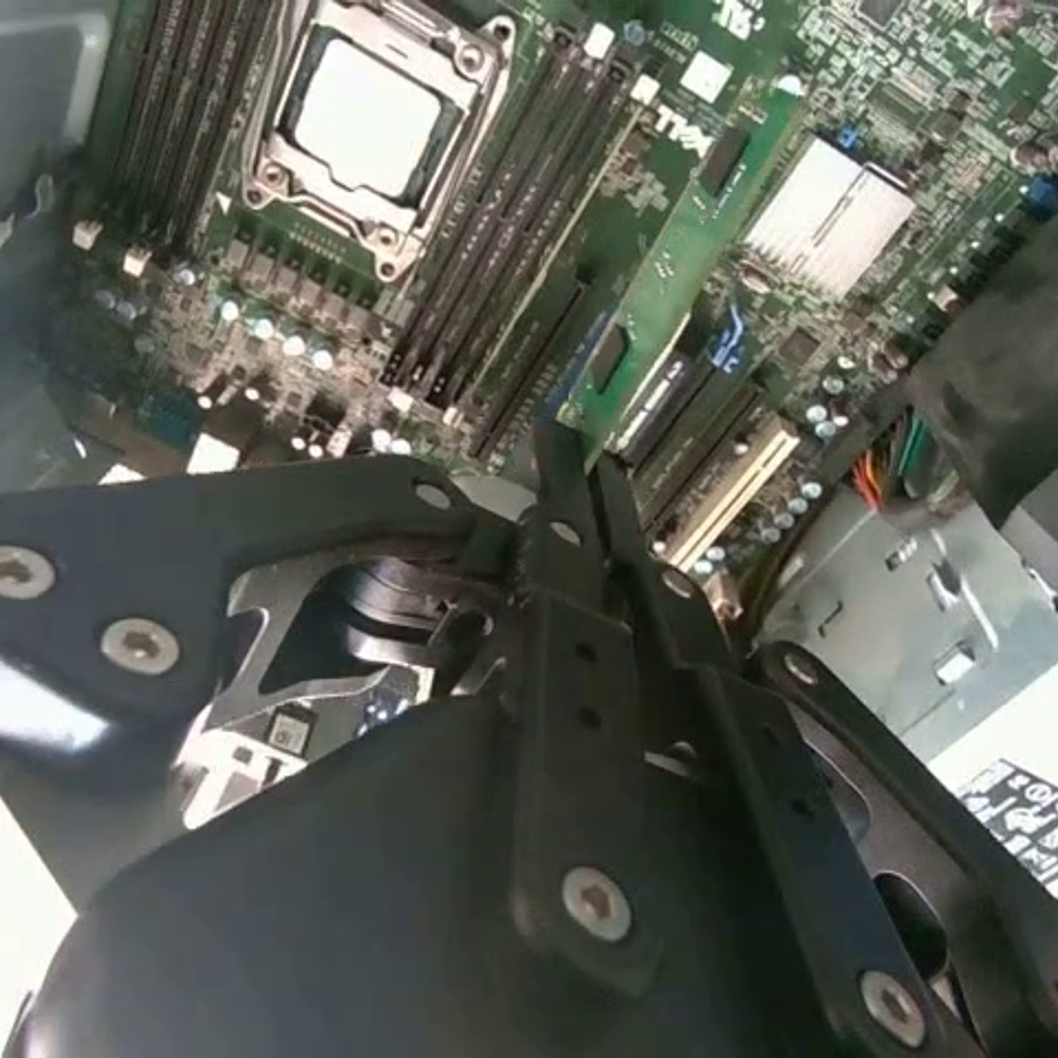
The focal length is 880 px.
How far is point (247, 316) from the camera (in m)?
0.36
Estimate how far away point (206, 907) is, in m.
0.06
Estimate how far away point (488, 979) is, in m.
0.07
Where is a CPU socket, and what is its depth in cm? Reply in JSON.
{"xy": [373, 126], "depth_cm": 30.5}
